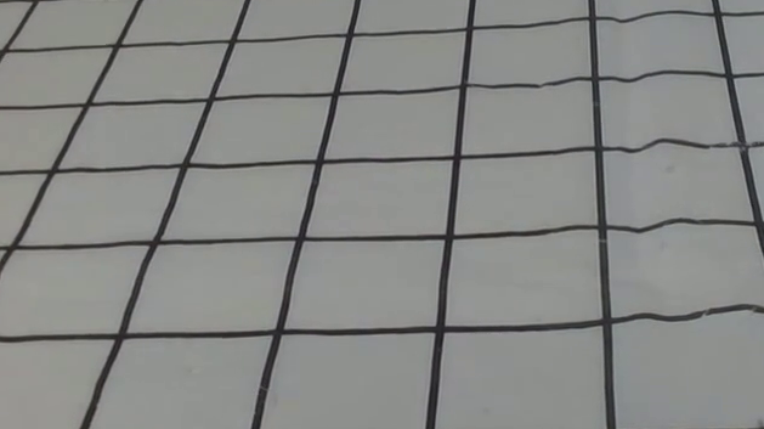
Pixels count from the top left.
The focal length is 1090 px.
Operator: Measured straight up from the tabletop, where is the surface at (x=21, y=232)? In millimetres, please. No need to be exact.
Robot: Its height is 0 millimetres.
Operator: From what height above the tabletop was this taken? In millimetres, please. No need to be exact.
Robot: It's 234 millimetres up.
